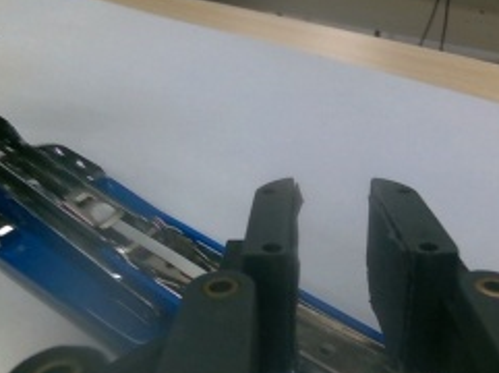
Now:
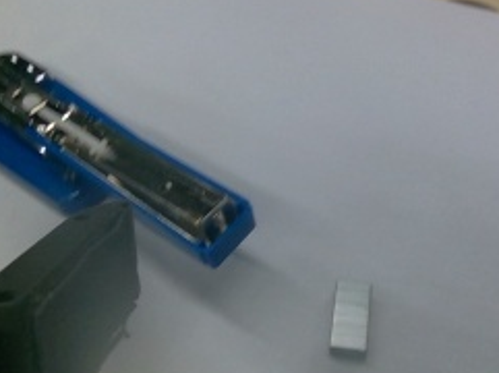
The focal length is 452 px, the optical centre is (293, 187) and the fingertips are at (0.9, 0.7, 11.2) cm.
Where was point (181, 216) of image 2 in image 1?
out of view
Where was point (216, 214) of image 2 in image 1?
out of view
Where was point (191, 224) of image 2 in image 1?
out of view
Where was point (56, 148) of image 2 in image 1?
[148, 276]
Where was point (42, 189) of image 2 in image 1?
[101, 326]
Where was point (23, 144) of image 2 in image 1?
[79, 263]
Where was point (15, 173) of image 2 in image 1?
[66, 302]
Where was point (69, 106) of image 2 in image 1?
[150, 220]
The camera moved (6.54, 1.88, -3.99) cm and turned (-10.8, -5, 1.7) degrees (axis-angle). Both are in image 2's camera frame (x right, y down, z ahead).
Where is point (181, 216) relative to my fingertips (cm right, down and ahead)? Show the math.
In image 1: out of view, so can't triangulate
Depth by eye ≈ 15.0 cm
Right of the camera = (x - centre x) · depth / focal length = (181 - 293) · 15.0 / 452 = -3.7 cm
Down from the camera = (y - centre y) · depth / focal length = (216 - 187) · 15.0 / 452 = 1.0 cm
From the fingertips = (right, down, depth) - fingertips = (-3.7, 1.0, 15.0) - (0.9, 0.7, 11.2) = (-4.6, 0.3, 3.8) cm
Between the fingers? no
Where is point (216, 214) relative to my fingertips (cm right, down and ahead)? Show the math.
In image 1: out of view, so can't triangulate
Depth by eye ≈ 14.7 cm
Right of the camera = (x - centre x) · depth / focal length = (216 - 293) · 14.7 / 452 = -2.5 cm
Down from the camera = (y - centre y) · depth / focal length = (214 - 187) · 14.7 / 452 = 0.9 cm
From the fingertips = (right, down, depth) - fingertips = (-2.5, 0.9, 14.7) - (0.9, 0.7, 11.2) = (-3.4, 0.2, 3.5) cm
Between the fingers? no
